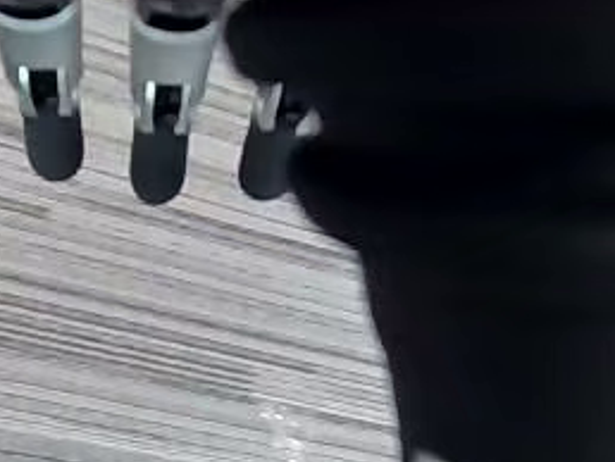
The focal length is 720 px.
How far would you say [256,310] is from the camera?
68.4cm

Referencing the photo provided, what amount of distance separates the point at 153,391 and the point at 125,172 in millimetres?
208

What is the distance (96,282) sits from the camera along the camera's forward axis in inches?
24.42

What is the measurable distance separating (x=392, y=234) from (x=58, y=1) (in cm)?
8.8

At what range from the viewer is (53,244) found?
0.612 meters

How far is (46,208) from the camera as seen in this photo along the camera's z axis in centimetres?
62.1

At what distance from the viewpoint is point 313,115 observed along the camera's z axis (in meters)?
0.065

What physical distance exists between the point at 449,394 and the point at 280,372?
0.621 metres

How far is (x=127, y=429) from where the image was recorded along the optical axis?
0.590 m

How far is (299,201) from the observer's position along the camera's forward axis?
0.229 ft

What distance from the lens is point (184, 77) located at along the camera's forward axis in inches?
5.86

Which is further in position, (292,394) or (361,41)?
(292,394)

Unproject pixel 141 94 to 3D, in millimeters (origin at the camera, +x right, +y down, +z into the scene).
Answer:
(-35, -29, 153)

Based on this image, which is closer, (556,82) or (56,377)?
(556,82)

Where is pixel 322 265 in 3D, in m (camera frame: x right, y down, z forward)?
(0.013, 0.035, 0.735)

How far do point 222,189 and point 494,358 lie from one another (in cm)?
65.9

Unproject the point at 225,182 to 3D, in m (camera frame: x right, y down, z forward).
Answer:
(-0.081, -0.047, 0.715)

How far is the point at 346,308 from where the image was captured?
0.731 metres

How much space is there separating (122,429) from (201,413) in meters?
0.074

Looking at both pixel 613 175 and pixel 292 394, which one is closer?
pixel 613 175

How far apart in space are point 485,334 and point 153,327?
1.950ft
